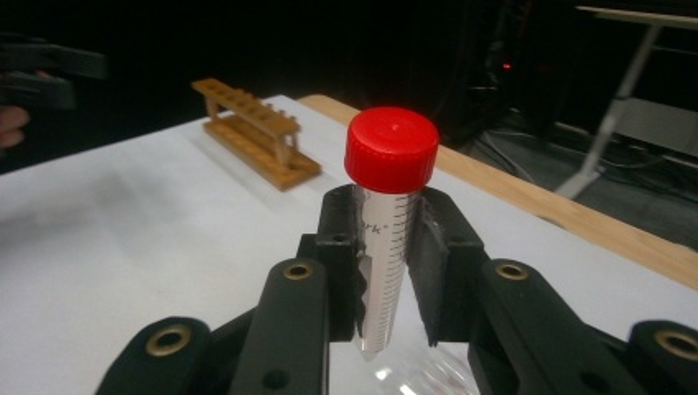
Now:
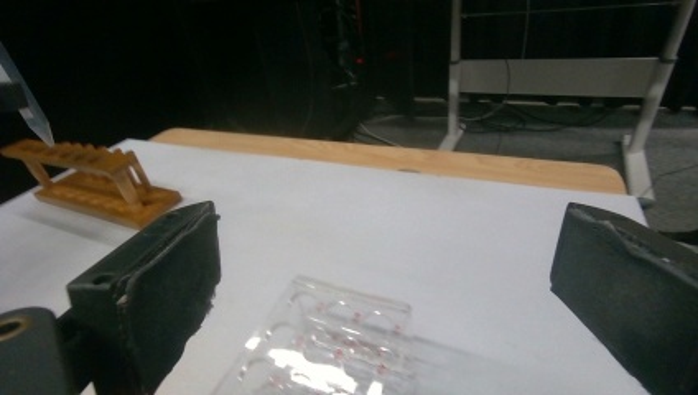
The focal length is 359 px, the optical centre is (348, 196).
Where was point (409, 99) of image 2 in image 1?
[549, 122]
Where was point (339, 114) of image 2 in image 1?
[468, 116]
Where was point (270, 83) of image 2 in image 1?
[411, 67]
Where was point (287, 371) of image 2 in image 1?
out of view
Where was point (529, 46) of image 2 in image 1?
out of view
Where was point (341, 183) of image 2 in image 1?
[478, 211]
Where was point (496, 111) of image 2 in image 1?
[650, 164]
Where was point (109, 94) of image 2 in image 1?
[268, 41]
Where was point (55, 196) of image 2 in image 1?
[217, 132]
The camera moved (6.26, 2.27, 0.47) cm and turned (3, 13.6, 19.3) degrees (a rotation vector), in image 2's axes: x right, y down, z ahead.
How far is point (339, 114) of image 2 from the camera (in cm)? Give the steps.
In image 1: (468, 116)
Lens distortion: small
Without the rotation = (468, 116) rotated by (-3, -13.6, -19.3) degrees = (351, 119)
Disparity in x = 351 − 339 = 12 px
Pixels from centre = 351 − 348 = 3 px
Depth = (focal length × move right − pixels from centre × move ahead) / disparity = (359 × 6.26 − 3 × 0.47) / 12 = (2247.34 − 1.41) / 12 = 2245.93 / 12 = 187.2 cm
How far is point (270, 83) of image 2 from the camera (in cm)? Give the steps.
In image 1: (411, 67)
Lens distortion: small
Without the rotation = (411, 67) rotated by (-3, -13.6, -19.3) degrees = (284, 88)
Disparity in x = 284 − 270 = 14 px
Pixels from centre = 284 − 348 = -64 px
Depth = (focal length × move right − pixels from centre × move ahead) / disparity = (359 × 6.26 − (-64) × 0.47) / 14 = (2247.34 − (-30.08)) / 14 = 2277.42 / 14 = 162.7 cm
